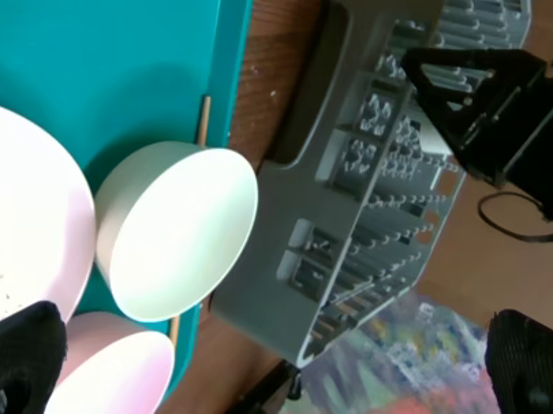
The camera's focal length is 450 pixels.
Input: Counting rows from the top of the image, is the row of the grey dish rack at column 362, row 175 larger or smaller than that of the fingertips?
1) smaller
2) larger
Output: 1) smaller
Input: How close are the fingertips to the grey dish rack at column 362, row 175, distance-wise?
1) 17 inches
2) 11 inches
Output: 2) 11 inches
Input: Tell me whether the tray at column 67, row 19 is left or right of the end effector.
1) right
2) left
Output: 2) left
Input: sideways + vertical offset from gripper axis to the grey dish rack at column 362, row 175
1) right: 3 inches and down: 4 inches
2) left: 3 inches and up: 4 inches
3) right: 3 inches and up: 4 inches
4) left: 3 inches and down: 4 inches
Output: 1) right: 3 inches and down: 4 inches
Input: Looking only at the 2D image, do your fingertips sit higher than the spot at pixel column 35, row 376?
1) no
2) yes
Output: 2) yes
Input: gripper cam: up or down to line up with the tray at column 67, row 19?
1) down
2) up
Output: 2) up
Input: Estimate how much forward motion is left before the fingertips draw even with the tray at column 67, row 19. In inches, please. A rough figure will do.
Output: 6 inches.
